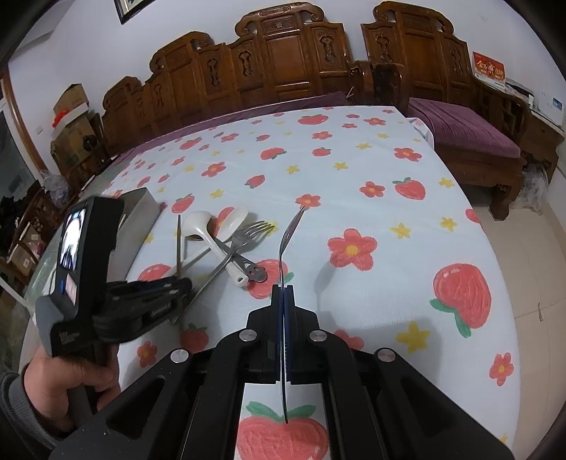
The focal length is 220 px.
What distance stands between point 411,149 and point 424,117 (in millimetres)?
474

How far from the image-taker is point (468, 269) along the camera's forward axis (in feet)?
0.573

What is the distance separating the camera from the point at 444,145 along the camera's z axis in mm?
557

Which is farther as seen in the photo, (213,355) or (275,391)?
(275,391)

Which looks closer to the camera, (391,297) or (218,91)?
(391,297)

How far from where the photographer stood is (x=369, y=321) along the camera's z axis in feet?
0.580

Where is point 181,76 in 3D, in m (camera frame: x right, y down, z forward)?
(-0.676, -1.092, 1.048)

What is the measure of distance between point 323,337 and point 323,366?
0.48 inches

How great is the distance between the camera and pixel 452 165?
23.69 inches

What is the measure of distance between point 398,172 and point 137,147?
1.809 meters

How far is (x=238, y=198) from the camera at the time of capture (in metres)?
0.337

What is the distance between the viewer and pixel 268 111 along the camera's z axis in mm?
971

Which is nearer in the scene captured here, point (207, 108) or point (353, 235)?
point (353, 235)

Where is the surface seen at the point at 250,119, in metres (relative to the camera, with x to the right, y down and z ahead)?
(-0.098, -0.378, 0.611)

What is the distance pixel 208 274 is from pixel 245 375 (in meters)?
0.200

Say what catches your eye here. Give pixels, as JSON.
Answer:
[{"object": "metal spoon", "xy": [291, 227]}]

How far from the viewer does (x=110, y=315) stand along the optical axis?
0.332ft

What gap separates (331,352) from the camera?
6.9cm
